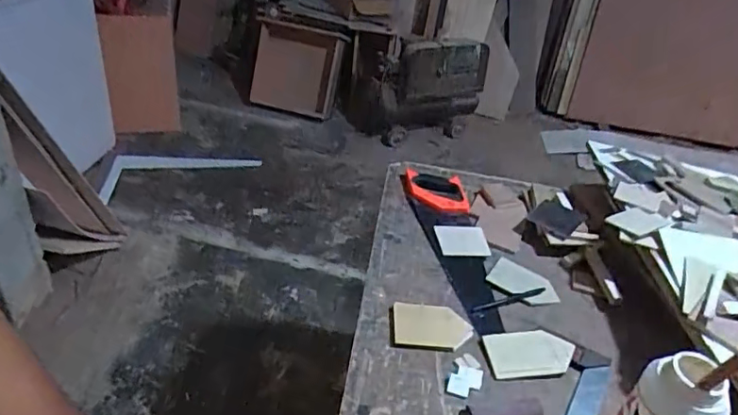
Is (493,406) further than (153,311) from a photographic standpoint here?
No

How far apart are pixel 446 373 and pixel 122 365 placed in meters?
1.247

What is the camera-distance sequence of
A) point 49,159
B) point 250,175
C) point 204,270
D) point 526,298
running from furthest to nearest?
point 250,175 → point 204,270 → point 49,159 → point 526,298

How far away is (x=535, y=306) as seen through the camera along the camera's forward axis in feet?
3.054

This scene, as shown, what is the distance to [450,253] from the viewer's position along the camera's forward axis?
1.006 meters

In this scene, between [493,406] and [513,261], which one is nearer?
[493,406]

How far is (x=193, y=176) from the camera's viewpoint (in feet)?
7.758

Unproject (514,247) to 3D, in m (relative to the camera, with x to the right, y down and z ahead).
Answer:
(0.288, 0.079, 1.083)

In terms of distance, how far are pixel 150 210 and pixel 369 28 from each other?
4.088ft

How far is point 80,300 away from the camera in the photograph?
5.781 feet

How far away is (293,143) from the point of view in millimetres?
2553

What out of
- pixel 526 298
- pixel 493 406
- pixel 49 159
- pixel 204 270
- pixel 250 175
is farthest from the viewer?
pixel 250 175

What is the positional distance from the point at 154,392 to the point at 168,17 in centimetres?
165.0

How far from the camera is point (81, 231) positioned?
182.9cm

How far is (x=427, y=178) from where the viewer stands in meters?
1.190

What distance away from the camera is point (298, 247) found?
7.138 feet

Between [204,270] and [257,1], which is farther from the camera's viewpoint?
[257,1]

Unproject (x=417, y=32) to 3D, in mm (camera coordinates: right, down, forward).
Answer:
(203, -731, 2291)

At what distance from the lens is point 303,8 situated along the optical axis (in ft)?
7.703

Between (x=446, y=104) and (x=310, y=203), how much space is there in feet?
2.935

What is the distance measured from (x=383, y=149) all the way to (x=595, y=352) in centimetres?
181.2

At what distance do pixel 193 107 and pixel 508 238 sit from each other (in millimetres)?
2043

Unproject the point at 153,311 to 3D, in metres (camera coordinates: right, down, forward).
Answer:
(-0.719, 0.348, 1.831)
